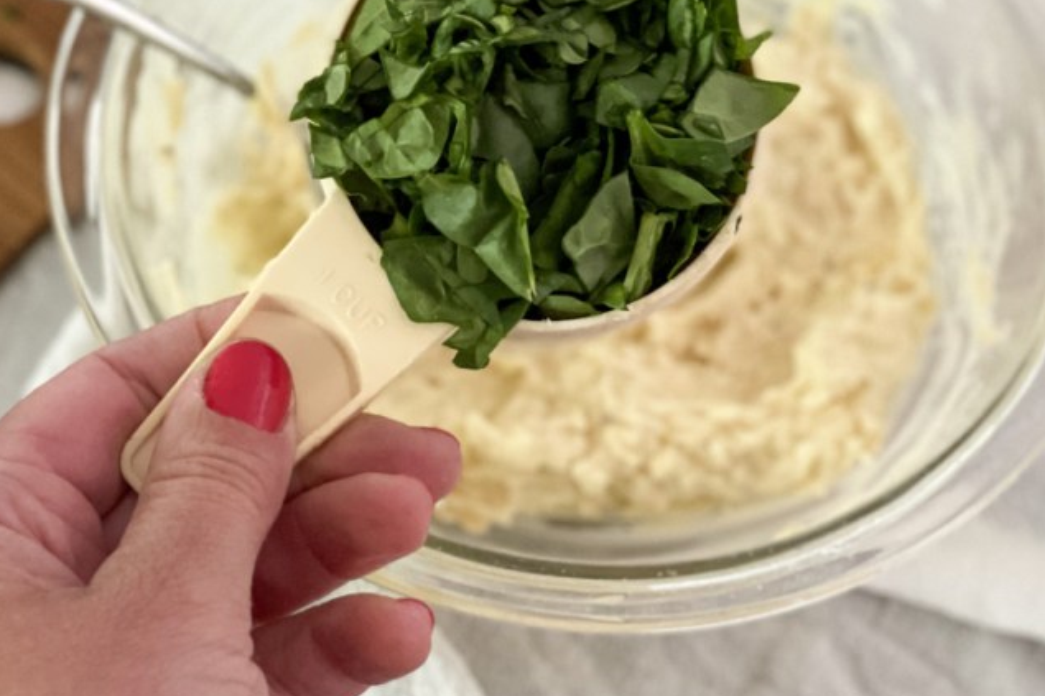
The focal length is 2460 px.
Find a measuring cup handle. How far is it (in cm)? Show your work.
Location: (315, 331)
Edges: (132, 482), (382, 270)
Size in pixels = √((382 - 132)² + (482 - 270)²) = 328 px
Actual size ≈ 6.0 cm
Distance = focal length × actual size / size in pixels = 2460 × 6.0 / 328 = 45.0 cm
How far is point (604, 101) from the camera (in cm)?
45.5
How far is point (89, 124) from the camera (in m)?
0.53
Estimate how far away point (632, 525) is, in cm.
53.0
